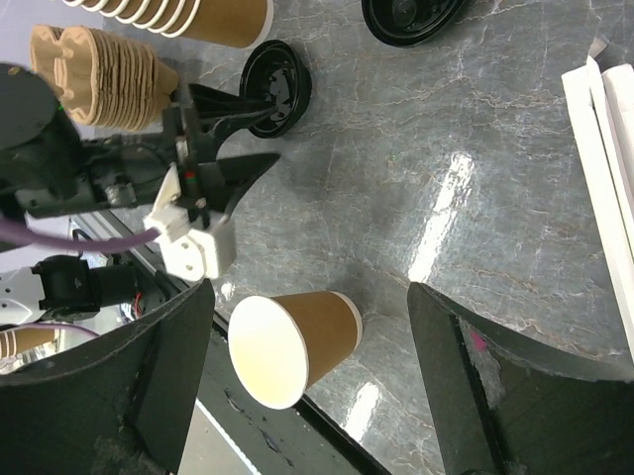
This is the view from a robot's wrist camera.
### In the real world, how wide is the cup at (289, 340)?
Approximately 10.9 cm

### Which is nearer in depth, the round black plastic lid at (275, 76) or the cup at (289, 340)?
The cup

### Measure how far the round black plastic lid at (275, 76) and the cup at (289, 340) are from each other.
Approximately 25.8 cm

